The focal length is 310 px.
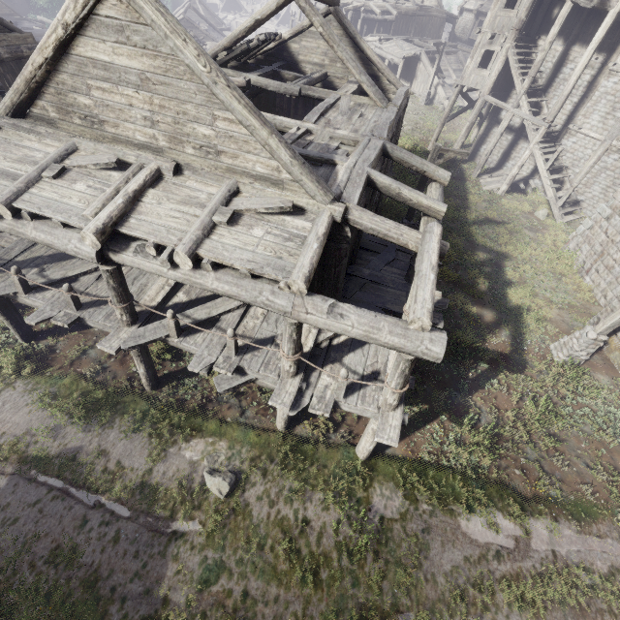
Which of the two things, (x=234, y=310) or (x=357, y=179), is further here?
(x=234, y=310)

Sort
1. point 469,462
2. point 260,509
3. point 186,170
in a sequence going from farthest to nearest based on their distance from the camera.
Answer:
point 469,462
point 260,509
point 186,170

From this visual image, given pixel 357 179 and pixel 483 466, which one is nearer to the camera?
pixel 357 179

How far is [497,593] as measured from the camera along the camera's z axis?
7.06m

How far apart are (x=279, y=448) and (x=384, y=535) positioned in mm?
3339

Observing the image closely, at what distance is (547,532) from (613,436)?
4.37m

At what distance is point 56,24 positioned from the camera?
5.90m

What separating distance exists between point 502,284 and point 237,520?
1461 centimetres

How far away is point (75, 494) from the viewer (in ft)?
25.0

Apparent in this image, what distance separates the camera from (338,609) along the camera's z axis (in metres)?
6.69

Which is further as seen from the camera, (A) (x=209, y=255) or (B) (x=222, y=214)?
(B) (x=222, y=214)

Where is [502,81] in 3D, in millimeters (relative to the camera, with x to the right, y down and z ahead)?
(12397, -14707, 19984)

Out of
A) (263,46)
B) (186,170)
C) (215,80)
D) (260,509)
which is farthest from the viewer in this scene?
(263,46)

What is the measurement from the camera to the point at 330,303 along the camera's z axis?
591cm

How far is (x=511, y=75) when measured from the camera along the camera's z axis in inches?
788

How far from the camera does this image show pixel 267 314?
8609mm

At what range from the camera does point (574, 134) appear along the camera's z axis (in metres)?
18.5

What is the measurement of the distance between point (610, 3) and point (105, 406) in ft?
87.8

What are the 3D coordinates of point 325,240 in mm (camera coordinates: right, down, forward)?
(316, -1456, 6516)

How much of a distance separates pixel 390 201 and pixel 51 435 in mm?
18467

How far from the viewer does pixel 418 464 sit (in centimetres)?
911

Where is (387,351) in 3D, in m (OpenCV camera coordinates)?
(2.05, 1.08, 8.16)

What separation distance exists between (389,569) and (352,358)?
489 cm
